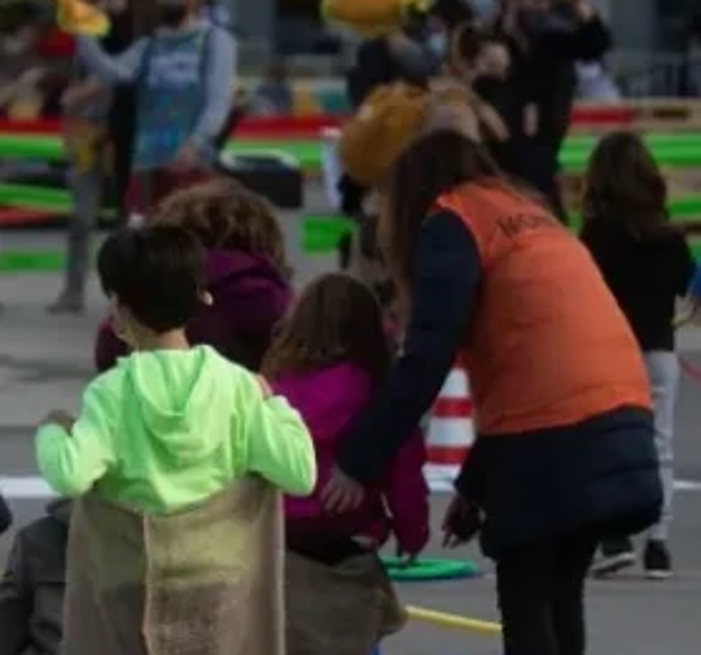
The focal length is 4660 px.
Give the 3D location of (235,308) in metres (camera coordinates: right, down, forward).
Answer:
(-0.29, -0.05, 11.74)

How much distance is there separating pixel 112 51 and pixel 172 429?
2010cm

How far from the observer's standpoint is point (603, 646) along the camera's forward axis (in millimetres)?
14789

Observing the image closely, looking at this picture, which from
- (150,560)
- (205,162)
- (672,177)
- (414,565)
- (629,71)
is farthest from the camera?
(629,71)

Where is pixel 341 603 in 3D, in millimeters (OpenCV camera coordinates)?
(-22, 691, 11678)

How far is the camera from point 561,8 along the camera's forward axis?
22.6m

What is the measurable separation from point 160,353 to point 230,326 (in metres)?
2.18

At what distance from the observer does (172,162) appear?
2320 cm

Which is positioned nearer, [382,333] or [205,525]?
[205,525]

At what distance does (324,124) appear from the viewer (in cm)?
3997

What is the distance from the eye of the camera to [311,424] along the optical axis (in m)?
11.7

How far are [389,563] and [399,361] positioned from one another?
17.6 ft

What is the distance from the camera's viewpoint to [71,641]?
9577 mm

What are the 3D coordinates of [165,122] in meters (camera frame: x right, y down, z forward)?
(-0.94, -1.04, 23.51)

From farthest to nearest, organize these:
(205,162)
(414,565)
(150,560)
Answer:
1. (205,162)
2. (414,565)
3. (150,560)

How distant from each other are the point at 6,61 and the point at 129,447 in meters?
36.4

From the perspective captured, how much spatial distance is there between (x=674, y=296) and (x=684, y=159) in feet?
58.2

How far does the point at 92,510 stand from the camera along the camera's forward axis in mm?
9530

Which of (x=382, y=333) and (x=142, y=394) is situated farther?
(x=382, y=333)

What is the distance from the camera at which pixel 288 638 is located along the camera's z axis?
1158 cm

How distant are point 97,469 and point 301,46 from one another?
4687 centimetres

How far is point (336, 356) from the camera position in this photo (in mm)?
11754

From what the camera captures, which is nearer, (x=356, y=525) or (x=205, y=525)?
(x=205, y=525)
